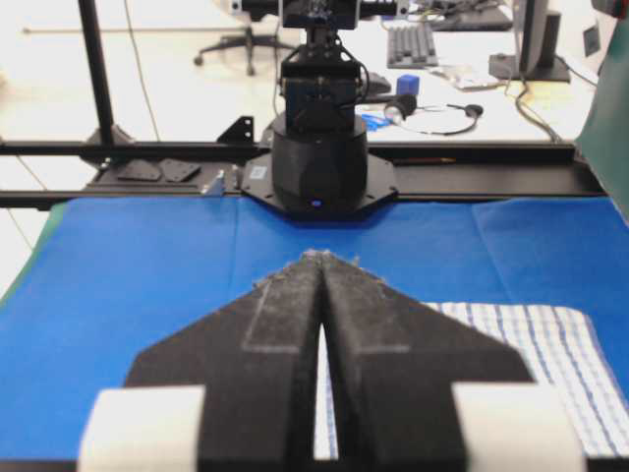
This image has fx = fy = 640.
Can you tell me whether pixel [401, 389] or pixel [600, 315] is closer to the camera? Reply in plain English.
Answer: It's pixel [401, 389].
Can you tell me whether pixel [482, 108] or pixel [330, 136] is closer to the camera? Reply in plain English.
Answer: It's pixel [330, 136].
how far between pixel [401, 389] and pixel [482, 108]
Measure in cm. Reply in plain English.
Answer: That's roughly 110.0 cm.
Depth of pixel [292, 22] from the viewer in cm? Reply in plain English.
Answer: 60.8 cm from the camera.
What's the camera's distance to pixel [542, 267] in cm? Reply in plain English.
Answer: Depth: 66.5 cm.
